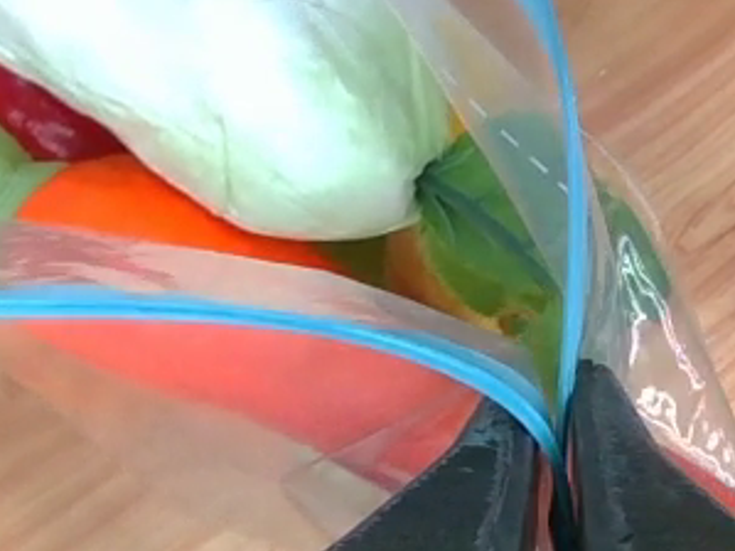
(1) Please compute the straight-line distance between the spot at pixel x=591, y=535 and the spot at pixel x=259, y=158. (Unit: centimetres) Return JSON.
Solution: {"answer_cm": 10.1}
(2) Who's closer to the camera, the spot at pixel x=109, y=453 or the spot at pixel x=591, y=535? Return JSON.
Solution: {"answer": "spot at pixel x=591, y=535"}
(3) Not the pixel distance, the real one: how far is the spot at pixel x=109, y=453 from the spot at pixel x=151, y=456, in centimetres? Return JSON.
Solution: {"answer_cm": 1.3}
(4) Let me check the distance from the spot at pixel x=237, y=535 to the spot at pixel x=731, y=92. (Unit: centimetres) Return JSON.
Solution: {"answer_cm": 21.9}
